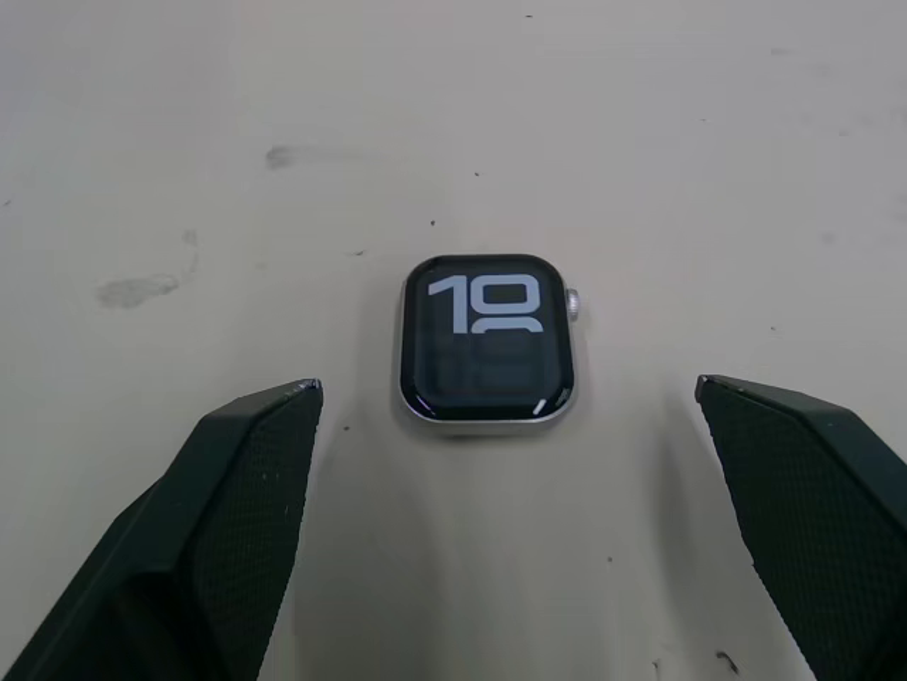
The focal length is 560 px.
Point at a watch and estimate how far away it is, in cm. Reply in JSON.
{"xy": [486, 344], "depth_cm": 10.7}
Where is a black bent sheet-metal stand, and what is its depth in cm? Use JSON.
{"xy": [817, 485], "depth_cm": 7.0}
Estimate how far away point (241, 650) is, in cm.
6.8
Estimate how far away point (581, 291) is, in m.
0.124
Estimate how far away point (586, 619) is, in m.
0.092
